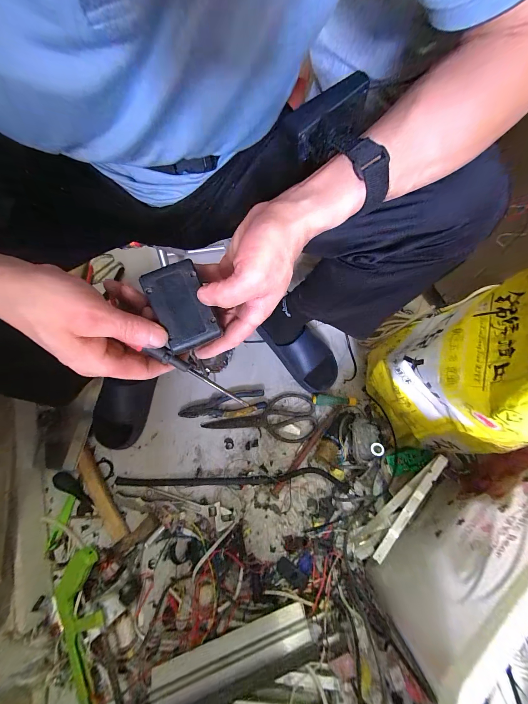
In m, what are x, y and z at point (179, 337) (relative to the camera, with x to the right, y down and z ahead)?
(-0.077, -0.013, 0.228)

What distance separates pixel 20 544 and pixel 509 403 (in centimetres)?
76.4

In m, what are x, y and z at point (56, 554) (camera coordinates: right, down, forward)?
(-0.421, 0.410, 0.508)

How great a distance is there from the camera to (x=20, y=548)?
0.450m

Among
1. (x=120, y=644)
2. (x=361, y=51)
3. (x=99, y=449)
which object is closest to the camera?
(x=361, y=51)

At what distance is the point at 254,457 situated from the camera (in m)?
0.565

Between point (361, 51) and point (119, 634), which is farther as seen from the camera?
point (119, 634)

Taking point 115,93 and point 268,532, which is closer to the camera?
point 115,93

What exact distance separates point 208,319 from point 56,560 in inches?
25.01

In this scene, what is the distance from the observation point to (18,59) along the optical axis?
0.508 feet

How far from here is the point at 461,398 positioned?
29.4 cm

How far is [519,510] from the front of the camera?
1.070 ft

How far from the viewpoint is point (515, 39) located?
175mm

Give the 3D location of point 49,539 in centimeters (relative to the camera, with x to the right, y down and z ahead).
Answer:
(-43.2, 37.8, 50.6)

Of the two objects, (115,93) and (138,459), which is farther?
(138,459)

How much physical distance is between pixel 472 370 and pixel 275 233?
0.281 m

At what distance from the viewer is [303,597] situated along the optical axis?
0.464m

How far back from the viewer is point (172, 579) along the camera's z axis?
492 millimetres

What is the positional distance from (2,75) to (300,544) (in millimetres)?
703

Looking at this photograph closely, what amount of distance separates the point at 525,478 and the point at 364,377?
12.50 inches

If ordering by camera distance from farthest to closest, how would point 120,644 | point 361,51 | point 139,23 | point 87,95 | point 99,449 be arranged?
point 99,449
point 120,644
point 361,51
point 87,95
point 139,23

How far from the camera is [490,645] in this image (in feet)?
0.701

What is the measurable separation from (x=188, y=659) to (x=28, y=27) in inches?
29.11
